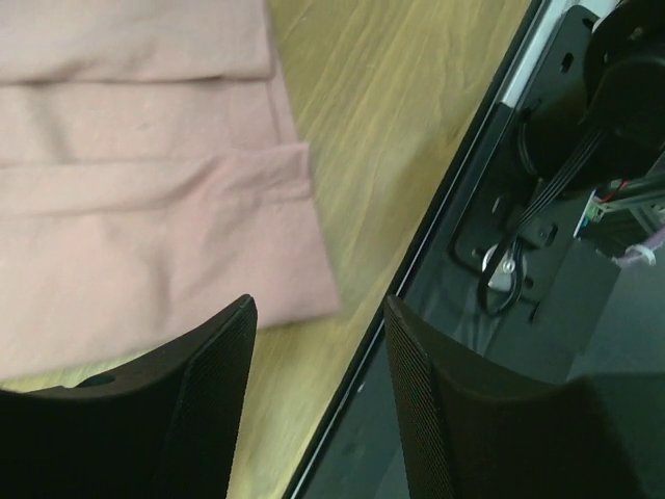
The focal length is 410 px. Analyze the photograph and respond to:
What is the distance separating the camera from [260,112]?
0.237 m

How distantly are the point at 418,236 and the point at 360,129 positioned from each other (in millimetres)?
75

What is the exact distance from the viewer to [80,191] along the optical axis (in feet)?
0.708

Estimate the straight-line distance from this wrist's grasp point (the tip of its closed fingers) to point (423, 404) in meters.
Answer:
0.073

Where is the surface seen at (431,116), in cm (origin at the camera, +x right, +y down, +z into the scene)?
(6.1, -8.7, 25.8)

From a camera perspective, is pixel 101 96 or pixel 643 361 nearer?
pixel 101 96

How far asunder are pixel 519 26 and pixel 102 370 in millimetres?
335

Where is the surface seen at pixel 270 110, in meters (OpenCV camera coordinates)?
(-0.038, -0.085, 0.239)

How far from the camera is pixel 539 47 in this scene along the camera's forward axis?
0.895 ft

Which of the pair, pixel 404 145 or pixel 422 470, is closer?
pixel 422 470

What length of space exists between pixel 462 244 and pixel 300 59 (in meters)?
0.149

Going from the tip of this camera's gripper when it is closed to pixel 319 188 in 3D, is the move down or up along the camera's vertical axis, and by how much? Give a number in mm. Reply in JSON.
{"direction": "up", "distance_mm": 58}

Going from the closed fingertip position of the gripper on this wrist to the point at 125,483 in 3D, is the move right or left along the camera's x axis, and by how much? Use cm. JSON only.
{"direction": "left", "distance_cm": 2.6}

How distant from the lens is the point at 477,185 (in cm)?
25.9

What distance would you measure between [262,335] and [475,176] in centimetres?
16.5

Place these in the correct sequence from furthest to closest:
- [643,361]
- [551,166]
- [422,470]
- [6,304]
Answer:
[643,361] > [551,166] > [6,304] > [422,470]

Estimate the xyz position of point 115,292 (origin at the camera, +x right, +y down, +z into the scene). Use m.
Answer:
(-0.118, 0.020, 0.217)

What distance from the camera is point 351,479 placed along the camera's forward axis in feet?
0.765

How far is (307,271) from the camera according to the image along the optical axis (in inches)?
9.31

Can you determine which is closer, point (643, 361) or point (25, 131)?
point (25, 131)

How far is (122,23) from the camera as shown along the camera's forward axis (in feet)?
0.740

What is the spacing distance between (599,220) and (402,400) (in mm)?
240

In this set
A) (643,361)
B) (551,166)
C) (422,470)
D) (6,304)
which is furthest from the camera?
(643,361)

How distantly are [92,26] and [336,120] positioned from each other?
14.3cm

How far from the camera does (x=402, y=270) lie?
0.812 feet

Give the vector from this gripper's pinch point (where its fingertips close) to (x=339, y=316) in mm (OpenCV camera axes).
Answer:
(9, 18, 89)

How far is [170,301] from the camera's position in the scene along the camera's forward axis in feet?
0.727
